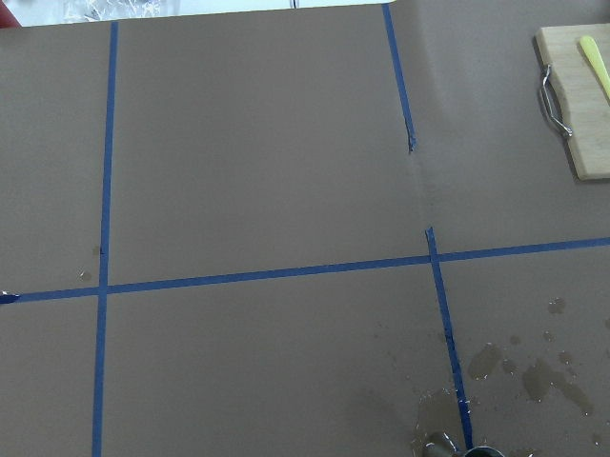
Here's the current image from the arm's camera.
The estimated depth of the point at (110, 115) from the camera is 0.595 meters.
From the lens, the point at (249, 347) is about 0.510 meters away.
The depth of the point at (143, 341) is 0.509 meters.
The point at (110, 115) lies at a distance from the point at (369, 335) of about 0.443 meters.
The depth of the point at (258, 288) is 0.531 meters.
